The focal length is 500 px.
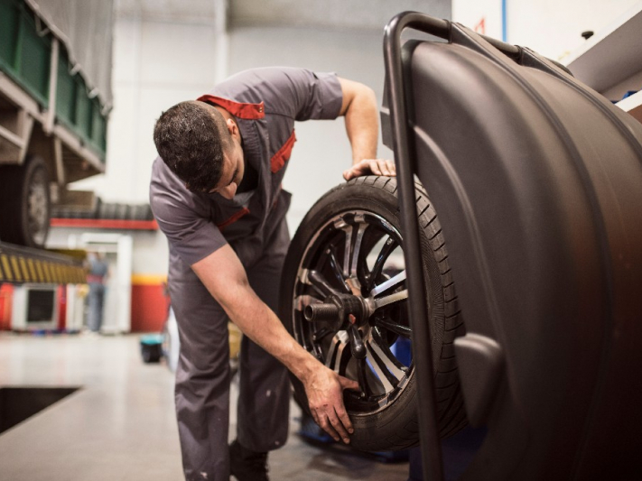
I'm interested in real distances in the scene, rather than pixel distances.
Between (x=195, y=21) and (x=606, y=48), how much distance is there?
9.63m

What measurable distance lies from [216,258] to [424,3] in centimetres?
861

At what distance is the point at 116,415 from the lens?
263 centimetres

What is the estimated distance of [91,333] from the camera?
8658 mm

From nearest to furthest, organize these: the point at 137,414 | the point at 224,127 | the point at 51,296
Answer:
the point at 224,127, the point at 137,414, the point at 51,296

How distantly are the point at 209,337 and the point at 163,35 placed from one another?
995 cm

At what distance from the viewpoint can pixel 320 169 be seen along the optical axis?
939 centimetres

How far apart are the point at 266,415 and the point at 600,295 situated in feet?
4.09

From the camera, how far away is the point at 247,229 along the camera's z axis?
61.9 inches

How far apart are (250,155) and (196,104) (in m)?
0.25

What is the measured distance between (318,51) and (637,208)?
376 inches

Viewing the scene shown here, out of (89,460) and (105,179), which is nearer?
(89,460)

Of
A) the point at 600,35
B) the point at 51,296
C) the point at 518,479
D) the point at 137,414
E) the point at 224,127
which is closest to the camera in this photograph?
the point at 518,479

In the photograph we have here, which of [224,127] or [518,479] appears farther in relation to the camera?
[224,127]

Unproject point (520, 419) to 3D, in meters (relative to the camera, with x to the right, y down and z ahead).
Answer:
(0.27, 0.24, 0.68)

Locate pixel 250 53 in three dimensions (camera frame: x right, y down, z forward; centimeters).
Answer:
(-135, -357, 961)

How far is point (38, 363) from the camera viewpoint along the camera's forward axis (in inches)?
188

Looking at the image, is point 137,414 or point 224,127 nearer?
point 224,127

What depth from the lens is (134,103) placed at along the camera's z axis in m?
9.89

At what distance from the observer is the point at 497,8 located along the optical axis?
267 centimetres

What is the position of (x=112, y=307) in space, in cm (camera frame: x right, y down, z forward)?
(-380, 122, 915)

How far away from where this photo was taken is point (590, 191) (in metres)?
0.70

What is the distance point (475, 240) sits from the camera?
730 millimetres
